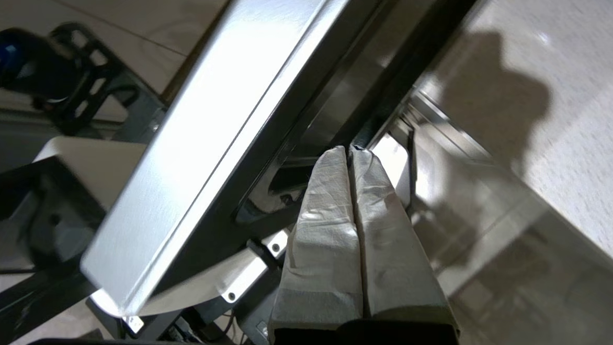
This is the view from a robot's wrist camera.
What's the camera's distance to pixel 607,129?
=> Approximately 11.4in.
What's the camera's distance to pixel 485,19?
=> Approximately 12.4in.
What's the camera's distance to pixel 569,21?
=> Approximately 11.5in.
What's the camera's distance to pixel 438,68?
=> Approximately 13.1in.
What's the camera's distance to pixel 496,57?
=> Approximately 12.4in.
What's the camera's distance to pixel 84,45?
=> Approximately 16.9in.
